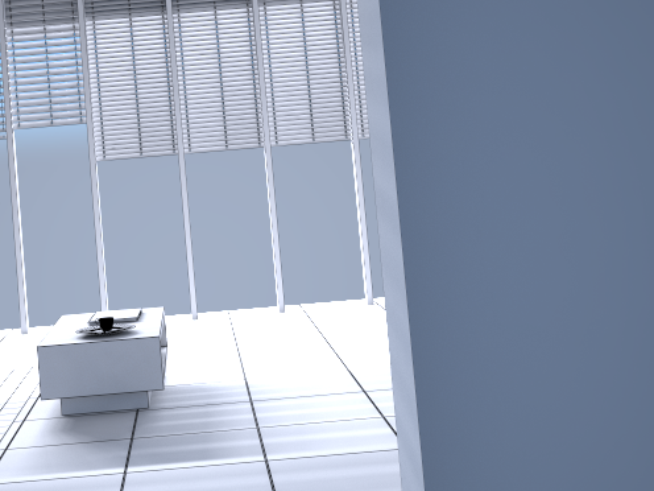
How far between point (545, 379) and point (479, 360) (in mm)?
192

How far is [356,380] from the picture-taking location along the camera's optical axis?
6676mm

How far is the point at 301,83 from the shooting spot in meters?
9.58

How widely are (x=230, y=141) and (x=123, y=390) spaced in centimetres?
376

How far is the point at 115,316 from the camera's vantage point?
6898 millimetres

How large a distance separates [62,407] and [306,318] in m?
3.17

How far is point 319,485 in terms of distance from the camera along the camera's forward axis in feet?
15.5

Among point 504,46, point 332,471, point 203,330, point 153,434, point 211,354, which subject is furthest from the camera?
point 203,330

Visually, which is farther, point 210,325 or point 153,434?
point 210,325

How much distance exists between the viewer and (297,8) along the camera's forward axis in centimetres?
952

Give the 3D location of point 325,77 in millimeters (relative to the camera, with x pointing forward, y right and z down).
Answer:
(9595, -11, -1387)

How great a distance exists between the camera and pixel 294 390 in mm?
6533

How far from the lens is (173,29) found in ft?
30.5

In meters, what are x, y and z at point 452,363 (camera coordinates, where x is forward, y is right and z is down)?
(3.40, 0.35, 0.32)

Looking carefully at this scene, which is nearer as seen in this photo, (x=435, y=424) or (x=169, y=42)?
(x=435, y=424)

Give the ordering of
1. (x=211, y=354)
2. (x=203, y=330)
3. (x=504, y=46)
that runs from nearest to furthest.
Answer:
(x=504, y=46) → (x=211, y=354) → (x=203, y=330)

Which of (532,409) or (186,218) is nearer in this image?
(532,409)

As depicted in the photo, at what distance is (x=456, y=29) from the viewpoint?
10.9 feet

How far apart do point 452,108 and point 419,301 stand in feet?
1.81

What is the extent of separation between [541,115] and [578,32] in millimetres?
262

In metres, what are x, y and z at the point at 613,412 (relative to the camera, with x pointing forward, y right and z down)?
(3.46, 0.79, 0.46)

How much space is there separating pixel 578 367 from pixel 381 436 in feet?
6.88

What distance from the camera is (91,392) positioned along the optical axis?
20.2 ft
